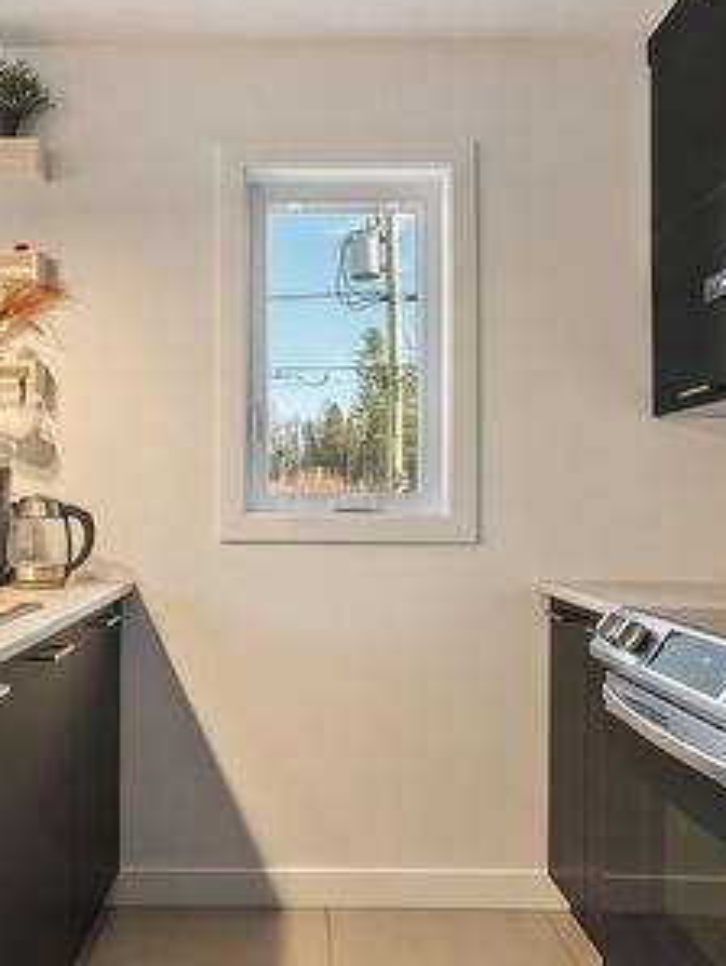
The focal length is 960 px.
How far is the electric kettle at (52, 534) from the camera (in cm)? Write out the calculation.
Endpoints: (43, 494), (43, 586)
Real span ≈ 23.4 cm
Apparent span = 586 - 494 = 92 px
Distance from the camera = focal length × real span / apparent span = 960 × 23.4 / 92 = 244.2 cm
